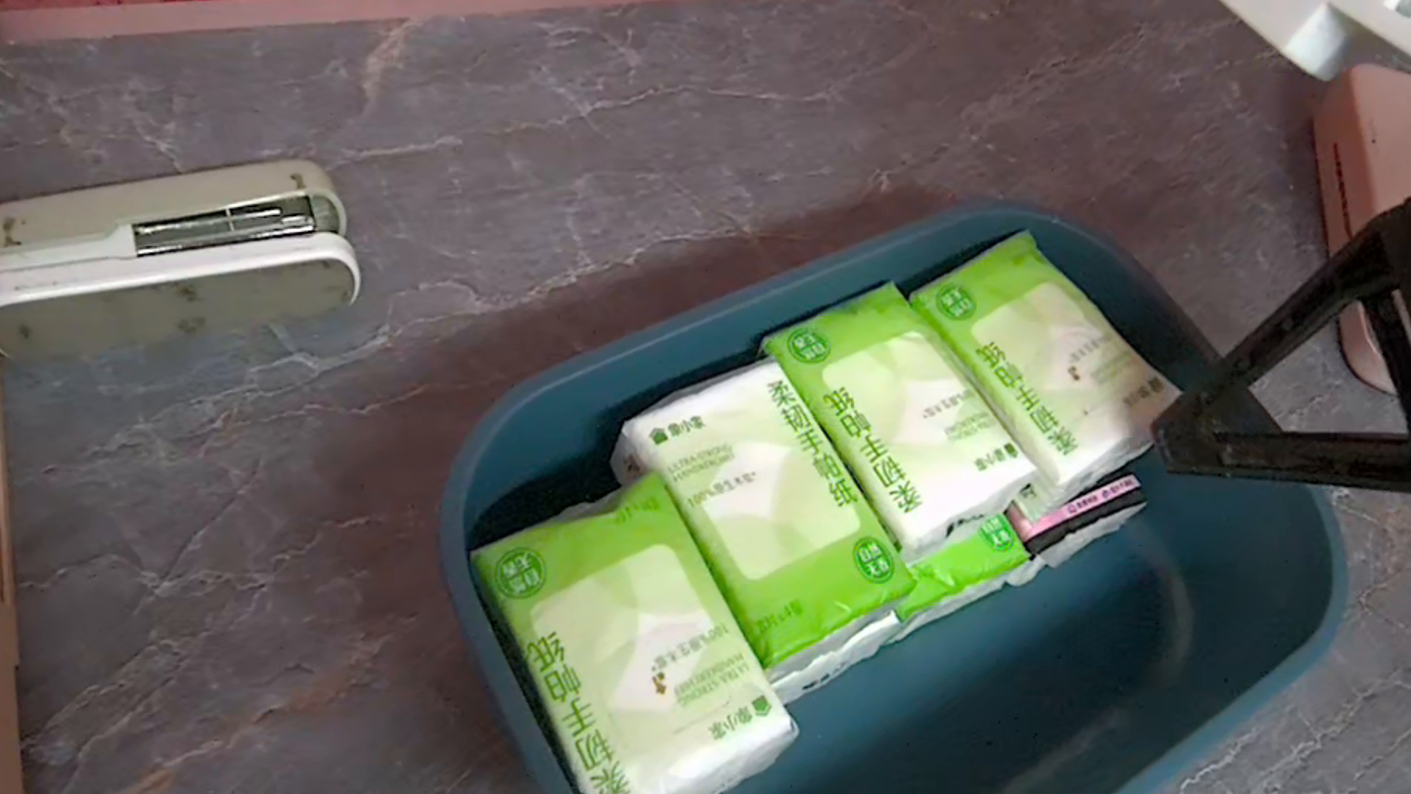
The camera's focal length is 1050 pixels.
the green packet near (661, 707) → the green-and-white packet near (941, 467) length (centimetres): 10.7
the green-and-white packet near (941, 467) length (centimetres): 7.4
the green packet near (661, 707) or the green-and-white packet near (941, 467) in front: green packet
